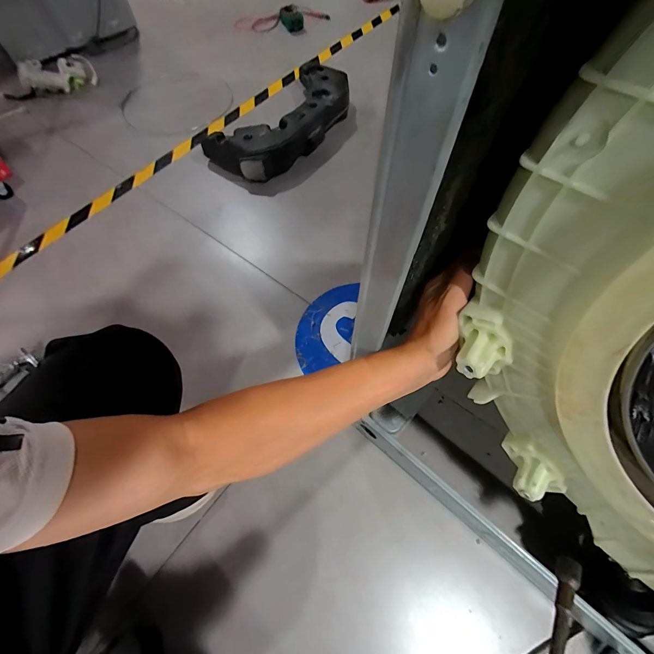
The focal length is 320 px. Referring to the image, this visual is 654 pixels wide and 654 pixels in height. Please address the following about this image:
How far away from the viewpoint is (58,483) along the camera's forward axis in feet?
0.61

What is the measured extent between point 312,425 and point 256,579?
0.40m

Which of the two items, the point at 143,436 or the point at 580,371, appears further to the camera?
the point at 143,436

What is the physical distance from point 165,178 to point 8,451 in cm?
91.7

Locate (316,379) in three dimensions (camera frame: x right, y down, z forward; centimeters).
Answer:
(-0.9, 4.7, 28.7)

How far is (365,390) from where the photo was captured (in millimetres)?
280

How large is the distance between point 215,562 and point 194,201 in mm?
836

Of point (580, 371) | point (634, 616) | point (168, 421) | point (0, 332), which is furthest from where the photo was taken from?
point (0, 332)

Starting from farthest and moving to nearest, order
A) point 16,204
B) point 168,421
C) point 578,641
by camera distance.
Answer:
point 16,204 > point 578,641 > point 168,421

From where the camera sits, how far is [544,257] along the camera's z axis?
0.19m

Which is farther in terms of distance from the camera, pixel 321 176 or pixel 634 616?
pixel 321 176

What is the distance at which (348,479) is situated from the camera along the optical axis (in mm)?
571

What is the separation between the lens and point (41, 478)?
18.1cm

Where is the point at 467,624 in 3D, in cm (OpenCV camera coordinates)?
(20.8, 43.9, 47.3)

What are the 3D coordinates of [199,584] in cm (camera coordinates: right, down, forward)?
(-19.7, 39.9, 49.7)

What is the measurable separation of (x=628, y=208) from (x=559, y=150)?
43 mm

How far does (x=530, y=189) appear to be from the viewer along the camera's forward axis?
6.97 inches

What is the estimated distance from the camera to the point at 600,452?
8.91 inches

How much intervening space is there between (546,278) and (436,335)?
0.281 feet

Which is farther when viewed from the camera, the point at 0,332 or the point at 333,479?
the point at 0,332

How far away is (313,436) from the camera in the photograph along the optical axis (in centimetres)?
27.9

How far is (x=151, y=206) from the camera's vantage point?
877 millimetres

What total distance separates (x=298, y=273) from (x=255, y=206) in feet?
0.83
